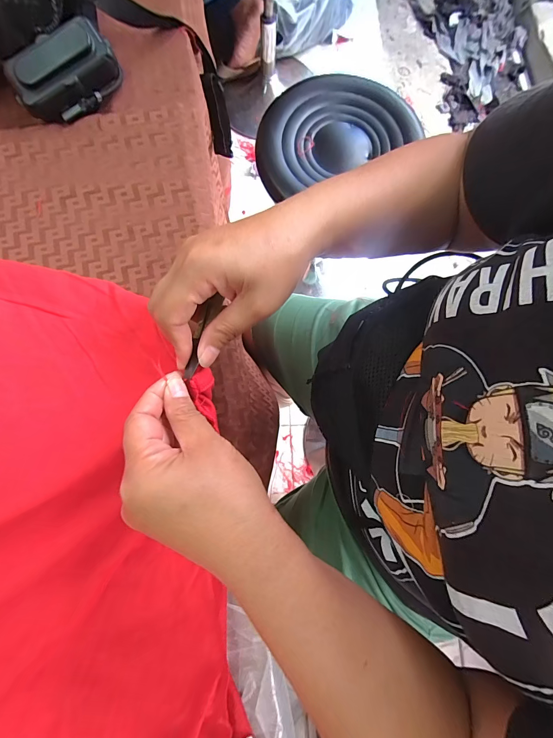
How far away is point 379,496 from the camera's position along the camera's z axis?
10.44 inches

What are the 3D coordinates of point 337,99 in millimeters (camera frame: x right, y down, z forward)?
(118, -520, 607)

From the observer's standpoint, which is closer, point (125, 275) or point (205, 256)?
point (205, 256)

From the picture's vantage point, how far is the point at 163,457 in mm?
168

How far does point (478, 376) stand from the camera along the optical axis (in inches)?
7.21

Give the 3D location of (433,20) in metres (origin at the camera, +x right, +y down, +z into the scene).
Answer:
(0.613, -1.371, 1.236)

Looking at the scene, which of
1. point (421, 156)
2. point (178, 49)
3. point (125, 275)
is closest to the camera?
point (421, 156)

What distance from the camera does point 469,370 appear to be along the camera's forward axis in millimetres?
190

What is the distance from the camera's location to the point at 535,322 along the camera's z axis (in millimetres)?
163

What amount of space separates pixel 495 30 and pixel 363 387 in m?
1.756

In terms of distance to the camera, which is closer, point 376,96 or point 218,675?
point 218,675

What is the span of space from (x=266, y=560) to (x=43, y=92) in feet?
1.560

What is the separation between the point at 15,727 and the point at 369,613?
0.975ft

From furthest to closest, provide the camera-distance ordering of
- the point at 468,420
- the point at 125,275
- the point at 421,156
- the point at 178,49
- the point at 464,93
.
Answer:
the point at 464,93, the point at 178,49, the point at 125,275, the point at 421,156, the point at 468,420

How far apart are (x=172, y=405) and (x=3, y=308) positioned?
19.4cm

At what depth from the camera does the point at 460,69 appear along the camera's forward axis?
1213mm

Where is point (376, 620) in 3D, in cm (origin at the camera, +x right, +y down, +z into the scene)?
(5.8, 14.7, 19.2)

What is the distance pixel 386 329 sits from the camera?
0.300 m

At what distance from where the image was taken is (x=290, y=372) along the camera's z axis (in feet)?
1.693

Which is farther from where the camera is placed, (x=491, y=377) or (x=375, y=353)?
(x=375, y=353)

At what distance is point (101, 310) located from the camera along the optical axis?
0.278 m

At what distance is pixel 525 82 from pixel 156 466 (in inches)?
71.66

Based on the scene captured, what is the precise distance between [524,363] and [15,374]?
0.345 m
